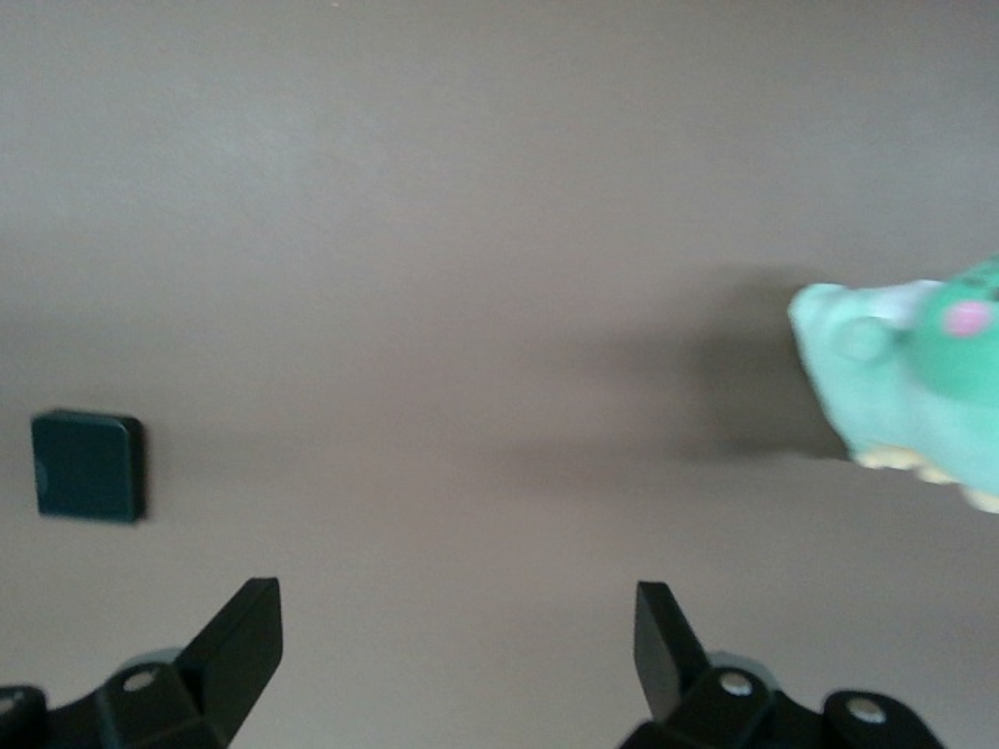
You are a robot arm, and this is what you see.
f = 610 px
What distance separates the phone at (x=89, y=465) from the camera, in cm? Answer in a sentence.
Along the camera's viewing axis, the phone at (x=89, y=465) is 44.3 centimetres out.
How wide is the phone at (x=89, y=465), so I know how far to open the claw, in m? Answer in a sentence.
A grasp on the phone at (x=89, y=465) requires a jaw opening of about 0.079 metres.
